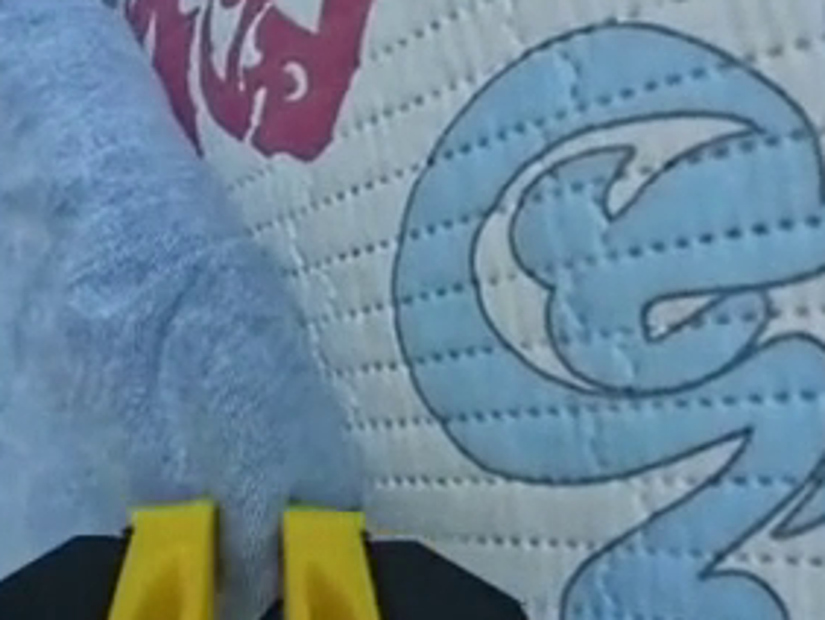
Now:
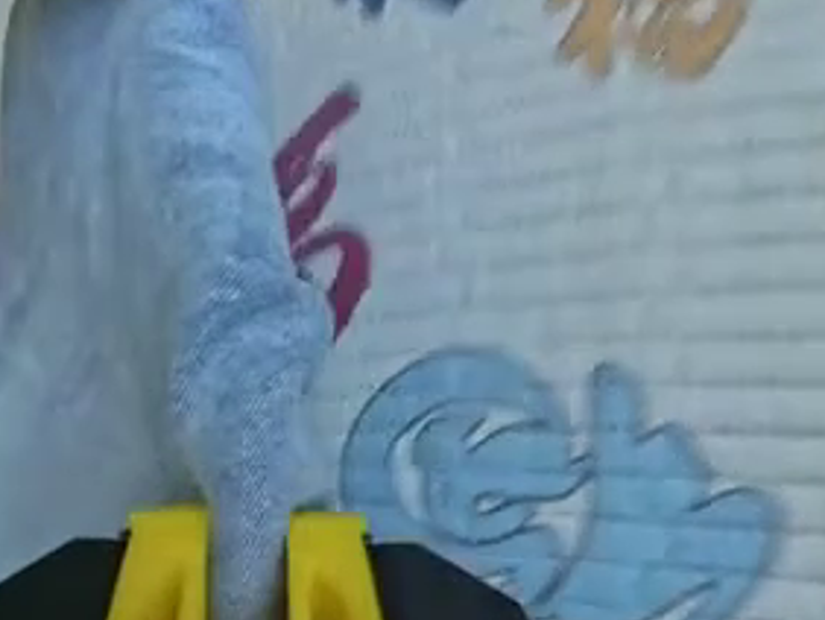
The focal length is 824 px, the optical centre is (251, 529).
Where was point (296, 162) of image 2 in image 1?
out of view
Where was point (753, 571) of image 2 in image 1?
out of view
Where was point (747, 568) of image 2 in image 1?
out of view
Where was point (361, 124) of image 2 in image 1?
out of view
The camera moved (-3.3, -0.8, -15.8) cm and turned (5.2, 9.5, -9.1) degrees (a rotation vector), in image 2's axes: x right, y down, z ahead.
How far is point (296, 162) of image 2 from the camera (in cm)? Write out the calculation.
Same point in image 1: out of view, so can't triangulate
Depth ≈ 38.8 cm
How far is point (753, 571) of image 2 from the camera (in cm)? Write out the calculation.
Same point in image 1: out of view, so can't triangulate
Depth ≈ 25.9 cm
